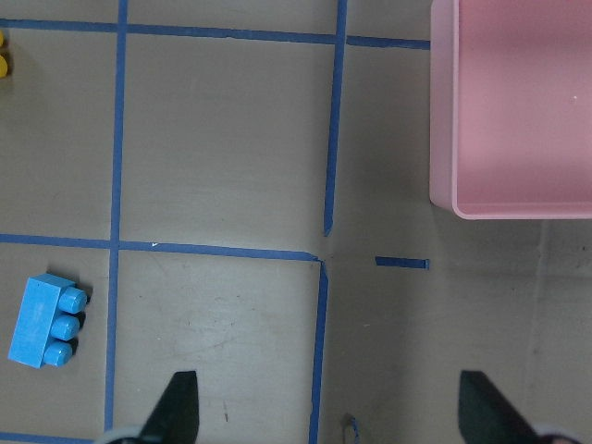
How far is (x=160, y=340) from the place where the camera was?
0.494 metres

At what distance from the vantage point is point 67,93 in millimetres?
477

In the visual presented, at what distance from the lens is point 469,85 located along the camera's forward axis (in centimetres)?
46.2

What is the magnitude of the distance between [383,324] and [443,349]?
74mm

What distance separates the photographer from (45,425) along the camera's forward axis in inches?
19.86

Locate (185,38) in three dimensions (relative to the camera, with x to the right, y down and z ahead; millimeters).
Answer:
(-124, -203, 470)

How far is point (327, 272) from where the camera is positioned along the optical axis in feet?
1.587

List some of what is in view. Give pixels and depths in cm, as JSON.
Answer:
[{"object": "blue block", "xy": [48, 322], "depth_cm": 46.3}]

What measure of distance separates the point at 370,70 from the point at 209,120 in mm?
185

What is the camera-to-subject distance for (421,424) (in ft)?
1.617

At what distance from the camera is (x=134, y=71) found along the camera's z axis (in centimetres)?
47.4

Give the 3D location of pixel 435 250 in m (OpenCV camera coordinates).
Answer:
(0.153, 0.029, 0.479)

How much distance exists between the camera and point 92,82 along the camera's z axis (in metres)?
0.475

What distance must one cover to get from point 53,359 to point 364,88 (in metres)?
0.452
